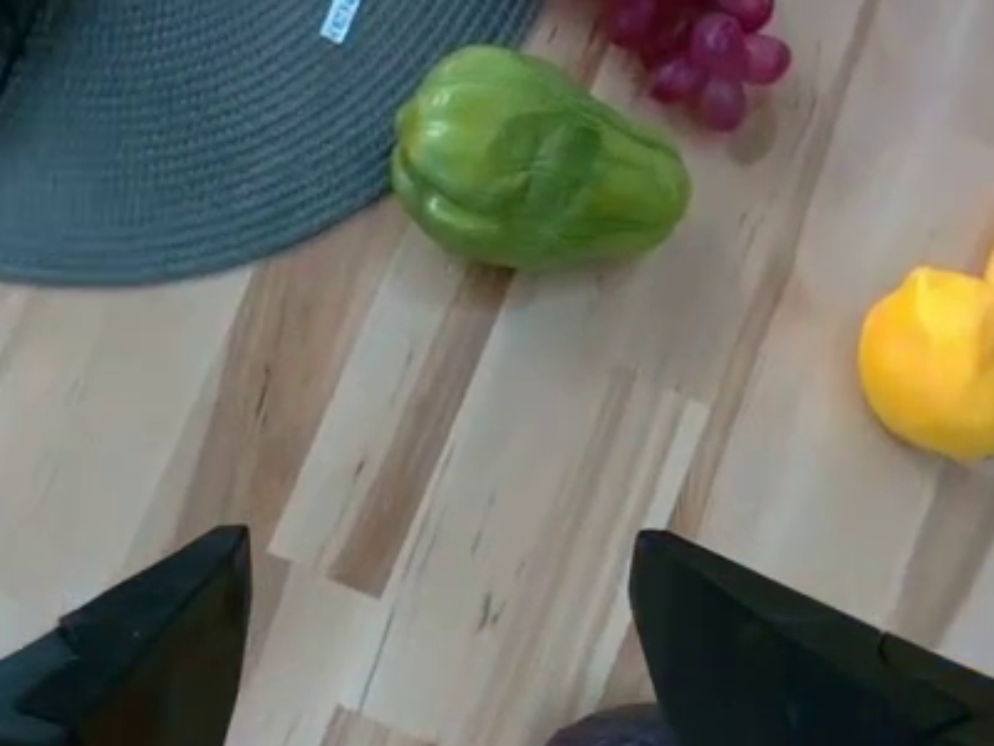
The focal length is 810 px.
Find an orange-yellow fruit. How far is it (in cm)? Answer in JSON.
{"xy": [950, 373], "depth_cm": 26.7}
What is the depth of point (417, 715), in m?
0.28
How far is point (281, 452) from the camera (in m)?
0.29
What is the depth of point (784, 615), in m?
0.08
